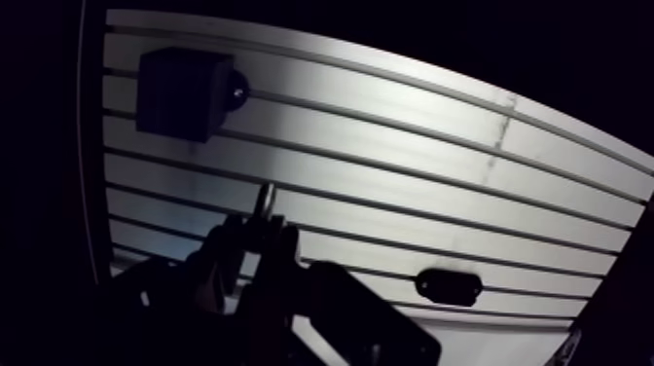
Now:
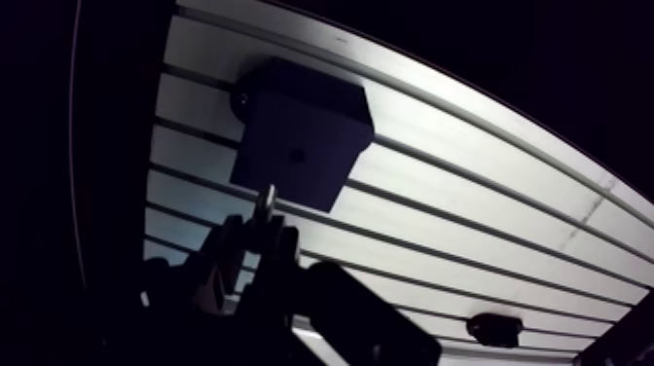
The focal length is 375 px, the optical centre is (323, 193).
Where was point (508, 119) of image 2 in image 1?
[364, 54]
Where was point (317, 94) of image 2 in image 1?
[185, 57]
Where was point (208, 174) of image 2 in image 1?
[144, 149]
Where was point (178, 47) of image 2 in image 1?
[111, 54]
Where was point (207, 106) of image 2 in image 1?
[135, 93]
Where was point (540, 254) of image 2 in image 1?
[462, 191]
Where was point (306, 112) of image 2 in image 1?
[171, 65]
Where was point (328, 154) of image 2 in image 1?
[192, 93]
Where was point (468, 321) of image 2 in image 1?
[415, 280]
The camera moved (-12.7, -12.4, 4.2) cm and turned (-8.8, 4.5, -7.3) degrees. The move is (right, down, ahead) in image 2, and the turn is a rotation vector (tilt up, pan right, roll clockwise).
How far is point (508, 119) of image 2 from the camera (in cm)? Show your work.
Match in image 1: (364, 54)
Lens distortion: too large to triangulate
Depth ~ 29.5 cm
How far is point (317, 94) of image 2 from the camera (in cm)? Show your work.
Match in image 1: (185, 57)
Lens distortion: too large to triangulate
Depth ~ 23.6 cm
